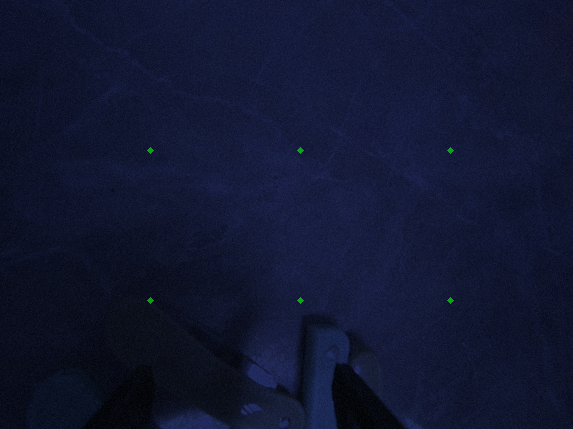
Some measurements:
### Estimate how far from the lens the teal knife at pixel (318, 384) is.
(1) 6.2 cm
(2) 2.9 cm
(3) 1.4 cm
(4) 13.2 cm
(4) 13.2 cm

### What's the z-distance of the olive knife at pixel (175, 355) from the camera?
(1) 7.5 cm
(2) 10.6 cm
(2) 10.6 cm

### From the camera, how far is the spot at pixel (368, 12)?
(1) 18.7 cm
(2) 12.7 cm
(1) 18.7 cm

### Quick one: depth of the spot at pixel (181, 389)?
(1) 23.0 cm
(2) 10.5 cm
(2) 10.5 cm

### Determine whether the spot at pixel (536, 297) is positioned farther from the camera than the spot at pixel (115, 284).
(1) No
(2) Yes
(2) Yes

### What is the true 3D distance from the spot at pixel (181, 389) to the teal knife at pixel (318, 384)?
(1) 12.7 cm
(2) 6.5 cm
(2) 6.5 cm

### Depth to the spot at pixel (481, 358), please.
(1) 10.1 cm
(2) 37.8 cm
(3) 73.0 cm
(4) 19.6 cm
(4) 19.6 cm

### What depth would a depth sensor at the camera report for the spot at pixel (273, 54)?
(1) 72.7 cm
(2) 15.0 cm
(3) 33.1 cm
(2) 15.0 cm

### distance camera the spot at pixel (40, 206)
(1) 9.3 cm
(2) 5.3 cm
(1) 9.3 cm

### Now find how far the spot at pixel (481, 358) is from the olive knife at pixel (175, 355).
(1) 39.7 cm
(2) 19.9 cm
(2) 19.9 cm

